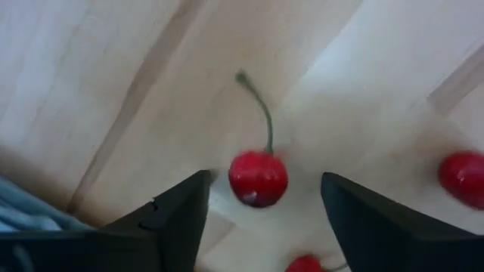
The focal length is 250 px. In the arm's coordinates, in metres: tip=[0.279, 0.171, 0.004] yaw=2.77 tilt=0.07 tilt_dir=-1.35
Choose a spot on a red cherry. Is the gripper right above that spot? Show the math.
Red cherry: pixel (461, 170)
Where the gripper would land: (266, 180)
Offset right in the picture: about 0.074 m
Offset up in the picture: about 0.011 m
Picture right, in the arm's axes = (cos(yaw), sin(yaw)) = (cos(2.77), sin(2.77)) = (-0.932, 0.363)
Picture up, in the arm's axes = (-sin(yaw), cos(yaw)) = (-0.363, -0.932)
Move = offset right * picture right + offset up * picture up = 0.074 * (-0.932, 0.363) + 0.011 * (-0.363, -0.932) = (-0.073, 0.017) m
Target = tip + move = (0.279, 0.171) + (-0.073, 0.017) = (0.206, 0.188) m
Length of the move = sqrt((-0.073)^2 + 0.017^2) = 0.075 m
Lined up (within 0.02 m)? 0.075 >= 0.02, so no
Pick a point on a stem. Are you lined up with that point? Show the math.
Stem: pixel (243, 80)
Where the gripper would land: (266, 180)
Offset right in the picture: about -0.010 m
Offset up in the picture: about 0.044 m
Picture right, in the arm's axes = (cos(yaw), sin(yaw)) = (cos(2.77), sin(2.77)) = (-0.932, 0.363)
Picture up, in the arm's axes = (-sin(yaw), cos(yaw)) = (-0.363, -0.932)
Move = offset right * picture right + offset up * picture up = -0.010 * (-0.932, 0.363) + 0.044 * (-0.363, -0.932) = (-0.007, -0.045) m
Target = tip + move = (0.279, 0.171) + (-0.007, -0.045) = (0.272, 0.126) m
Length of the move = sqrt((-0.007)^2 + (-0.045)^2) = 0.046 m
Lined up (within 0.02 m)? 0.046 >= 0.02, so no
